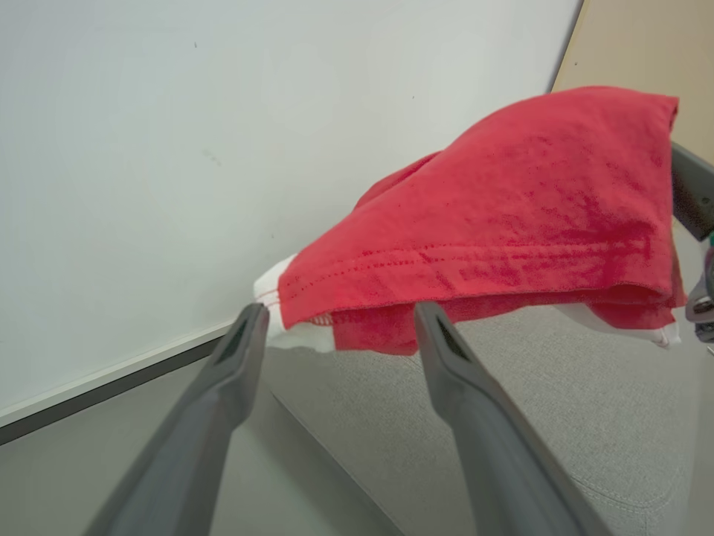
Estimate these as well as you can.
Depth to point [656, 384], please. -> 430 millimeters
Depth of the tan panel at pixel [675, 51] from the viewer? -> 1183 millimeters
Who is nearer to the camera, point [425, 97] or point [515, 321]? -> point [515, 321]
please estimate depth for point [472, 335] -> 453 millimeters
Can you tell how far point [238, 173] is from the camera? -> 665 millimeters
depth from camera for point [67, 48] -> 419 millimeters
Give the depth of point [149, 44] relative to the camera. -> 481 millimeters
